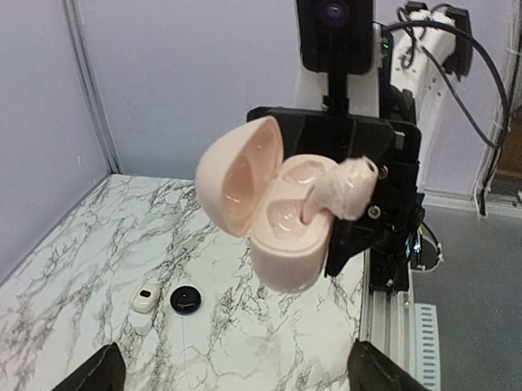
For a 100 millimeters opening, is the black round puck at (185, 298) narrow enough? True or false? true
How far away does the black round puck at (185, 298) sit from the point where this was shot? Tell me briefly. The black round puck at (185, 298) is at a depth of 475 millimeters.
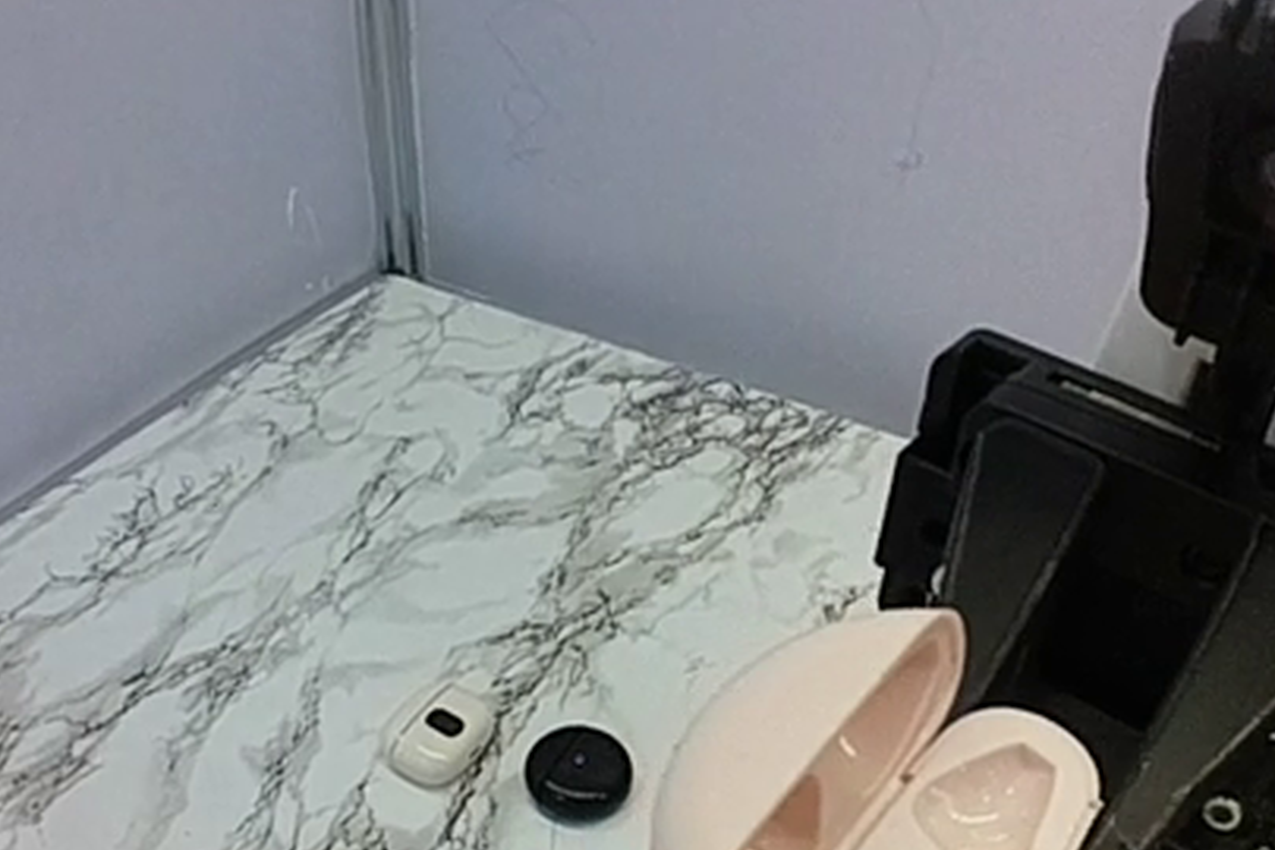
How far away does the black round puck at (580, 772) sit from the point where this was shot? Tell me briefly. The black round puck at (580, 772) is at a depth of 468 millimeters.
